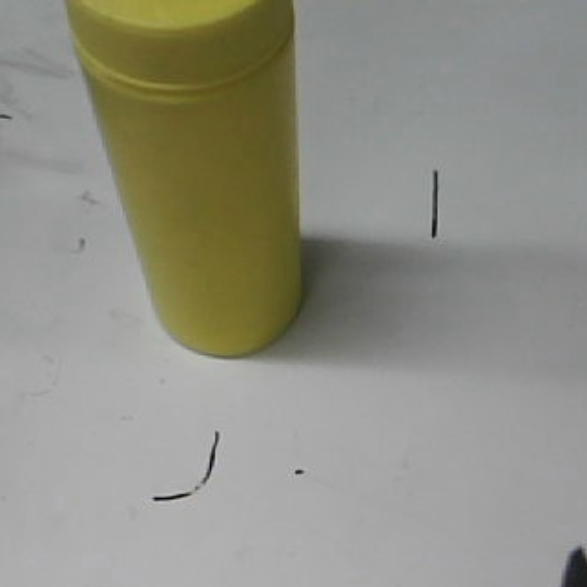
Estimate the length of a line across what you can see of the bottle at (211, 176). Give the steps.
Actual size ≈ 5.7 cm
Edge pixels: (115, 179), (295, 174)
Size in pixels = sqrt((295 - 115)^2 + (179 - 174)^2) = 180 px
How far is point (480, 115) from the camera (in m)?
0.43
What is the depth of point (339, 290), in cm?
38.5
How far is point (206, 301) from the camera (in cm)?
33.1
